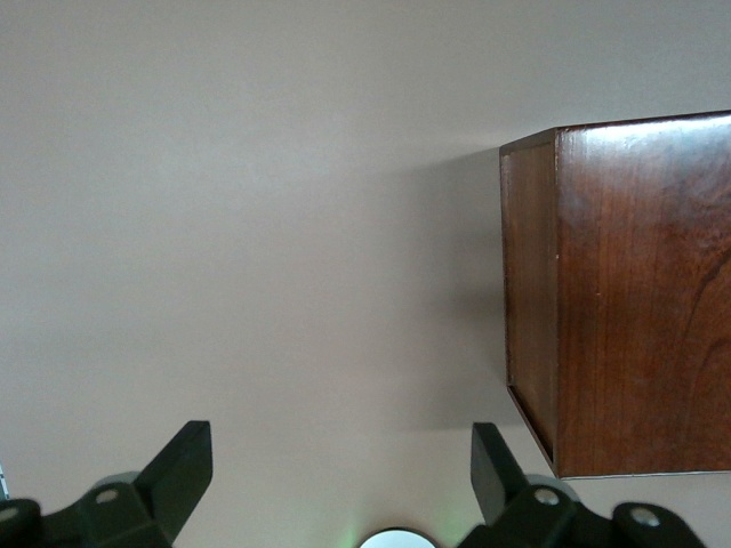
Quick one: the surface at [328, 401] or the surface at [525, 156], which is farther out from the camera?
(A) the surface at [328, 401]
(B) the surface at [525, 156]
A
Which has more distance from the camera: the surface at [618, 322] or the surface at [260, 353]?
(A) the surface at [618, 322]
(B) the surface at [260, 353]
B
Quick one: depth of the surface at [479, 272]?
(A) 94.8 cm
(B) 26.7 cm
(C) 62.1 cm
(D) 40.7 cm
C
Would the surface at [438, 343] be more than 27 cm from the camera in this shot?
(A) No
(B) Yes
B
I'd like the distance from the camera to the surface at [297, 311].
(A) 64.9 cm
(B) 113.7 cm
A
